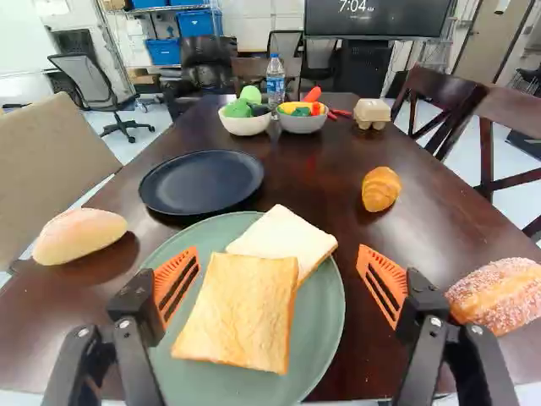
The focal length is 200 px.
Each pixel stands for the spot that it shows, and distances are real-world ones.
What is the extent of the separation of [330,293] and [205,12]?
3.600 meters

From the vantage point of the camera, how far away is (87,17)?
115.93 inches

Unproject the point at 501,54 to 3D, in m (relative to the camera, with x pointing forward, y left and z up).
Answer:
(3.304, -3.920, 2.744)

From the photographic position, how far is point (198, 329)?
0.648ft

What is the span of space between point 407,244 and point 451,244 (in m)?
0.068

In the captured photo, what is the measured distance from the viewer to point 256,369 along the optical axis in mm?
175

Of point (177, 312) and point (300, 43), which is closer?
point (177, 312)

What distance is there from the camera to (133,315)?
10.5 centimetres

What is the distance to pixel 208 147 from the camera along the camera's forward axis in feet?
1.888

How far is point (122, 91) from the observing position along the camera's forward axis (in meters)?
3.554

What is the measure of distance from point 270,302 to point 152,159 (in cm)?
50.3

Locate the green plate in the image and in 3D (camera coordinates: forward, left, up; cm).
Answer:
[319,338], at (20.1, -4.1, -12.8)

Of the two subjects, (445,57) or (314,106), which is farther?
(445,57)

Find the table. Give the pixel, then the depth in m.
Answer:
(440,222), 0.343 m

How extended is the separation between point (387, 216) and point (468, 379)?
293 millimetres

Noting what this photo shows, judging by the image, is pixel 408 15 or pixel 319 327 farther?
pixel 408 15

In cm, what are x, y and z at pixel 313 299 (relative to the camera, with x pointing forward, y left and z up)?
(23.6, -4.1, -10.4)

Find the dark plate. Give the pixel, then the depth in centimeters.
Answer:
[203,182], 43.7 centimeters

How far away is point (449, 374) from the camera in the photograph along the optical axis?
189 millimetres

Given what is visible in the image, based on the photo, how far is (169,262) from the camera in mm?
151
